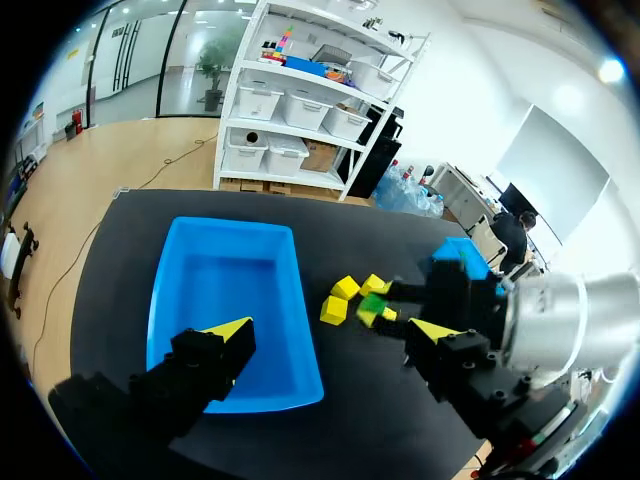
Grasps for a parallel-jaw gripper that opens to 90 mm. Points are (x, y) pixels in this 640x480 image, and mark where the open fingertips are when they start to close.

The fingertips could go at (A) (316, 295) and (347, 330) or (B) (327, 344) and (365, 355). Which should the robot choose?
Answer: A

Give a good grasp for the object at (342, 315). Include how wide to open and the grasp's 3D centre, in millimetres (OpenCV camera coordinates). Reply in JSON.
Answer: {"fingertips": [[314, 308], [346, 317]], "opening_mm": 53, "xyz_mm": [1, 103, 306]}

